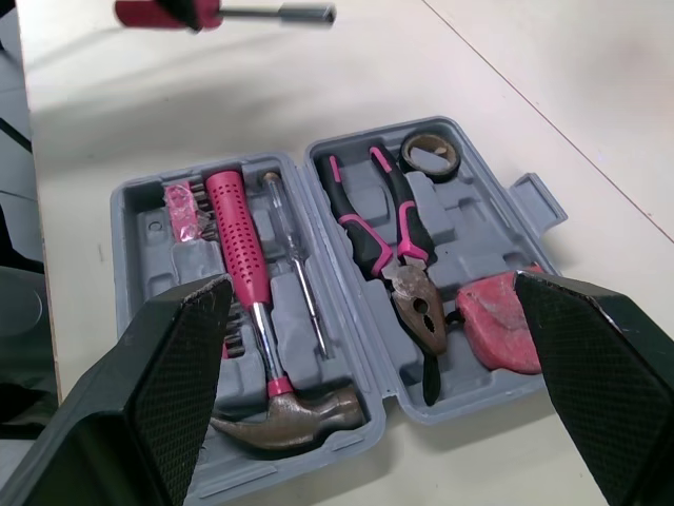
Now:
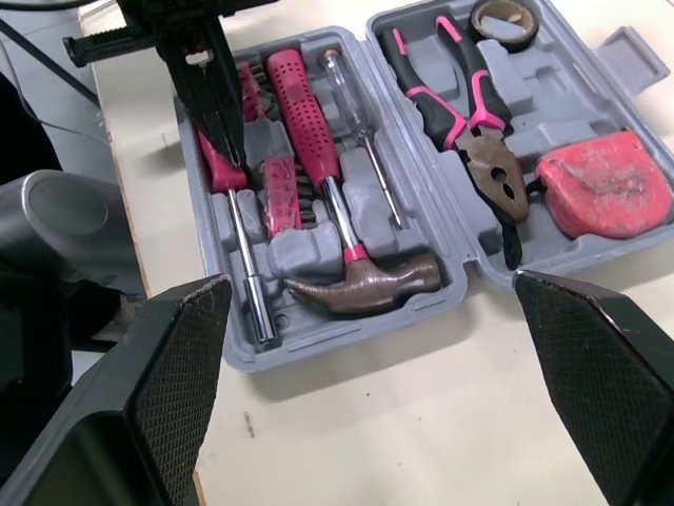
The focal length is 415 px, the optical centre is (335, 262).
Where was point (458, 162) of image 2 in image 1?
[383, 292]
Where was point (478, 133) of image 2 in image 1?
[403, 262]
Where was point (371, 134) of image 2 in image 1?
[303, 259]
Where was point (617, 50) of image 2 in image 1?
[525, 191]
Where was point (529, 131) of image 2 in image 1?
[450, 261]
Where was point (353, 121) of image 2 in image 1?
[287, 244]
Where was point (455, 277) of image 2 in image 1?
[374, 415]
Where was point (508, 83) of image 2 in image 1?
[431, 215]
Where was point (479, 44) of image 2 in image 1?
[407, 175]
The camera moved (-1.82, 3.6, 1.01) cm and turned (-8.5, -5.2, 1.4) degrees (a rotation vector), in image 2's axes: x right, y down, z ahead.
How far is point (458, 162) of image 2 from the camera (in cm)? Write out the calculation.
Match in image 1: (383, 292)
Lens distortion: small
Without the rotation = (383, 292) rotated by (8.5, 5.2, -1.4) degrees = (422, 229)
Shift in y = 229 - 162 = 67 px
Pixels from centre = 229 - 262 = -33 px
Depth = (focal length * move down - pixels from centre * move ahead) / shift = (415 * 3.6 - (-33) * 1.01) / 67 = (1494 - (-33.33)) / 67 = 1527.33 / 67 = 22.8 cm
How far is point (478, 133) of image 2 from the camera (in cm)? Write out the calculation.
Match in image 1: (403, 262)
Lens distortion: small
Without the rotation = (403, 262) rotated by (8.5, 5.2, -1.4) degrees = (443, 197)
Shift in y = 197 - 133 = 64 px
Pixels from centre = 197 - 262 = -65 px
Depth = (focal length * move down - pixels from centre * move ahead) / shift = (415 * 3.6 - (-65) * 1.01) / 64 = (1494 - (-65.65)) / 64 = 1559.65 / 64 = 24.4 cm
